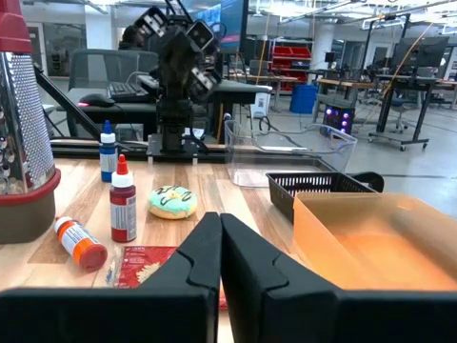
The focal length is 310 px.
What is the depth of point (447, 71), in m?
4.96
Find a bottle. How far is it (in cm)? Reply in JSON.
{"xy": [121, 189], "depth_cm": 39.7}
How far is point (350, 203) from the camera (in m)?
0.46
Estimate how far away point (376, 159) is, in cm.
369.8
